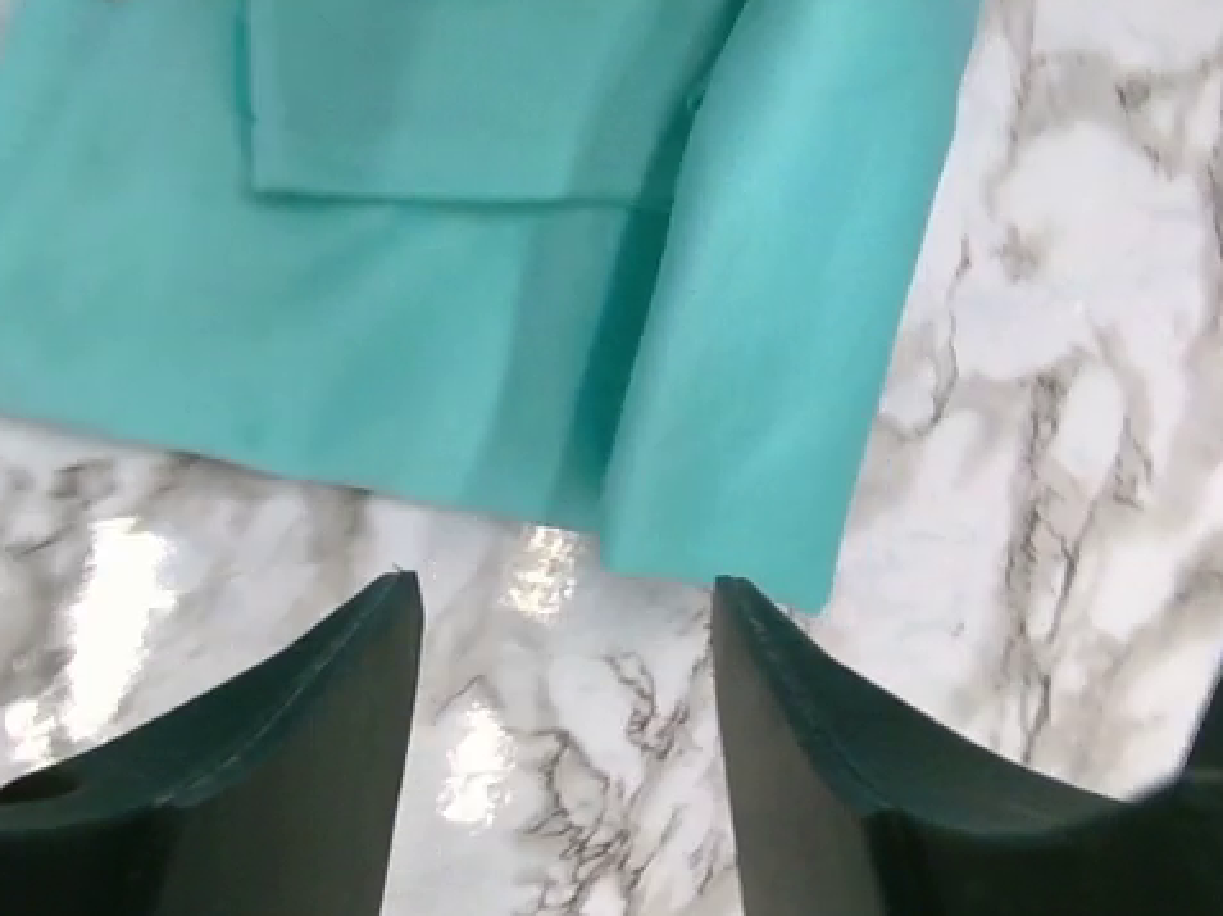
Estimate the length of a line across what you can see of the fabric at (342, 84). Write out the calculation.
Physical size ≈ 20.3 cm
Edges: (18, 2), (920, 231)
Size in pixels = √((920 - 18)² + (231 - 2)²) = 931 px
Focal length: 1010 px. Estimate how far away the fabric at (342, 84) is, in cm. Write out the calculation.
Distance from the camera = focal length × physical size / size in pixels = 1010 × 20.3 / 931 = 22.0 cm
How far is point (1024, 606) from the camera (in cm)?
31.3
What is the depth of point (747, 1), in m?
0.223
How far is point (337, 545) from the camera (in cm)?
24.4
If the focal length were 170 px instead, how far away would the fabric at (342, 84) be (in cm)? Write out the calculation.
Distance from the camera = focal length × physical size / size in pixels = 170 × 20.3 / 931 = 3.7 cm
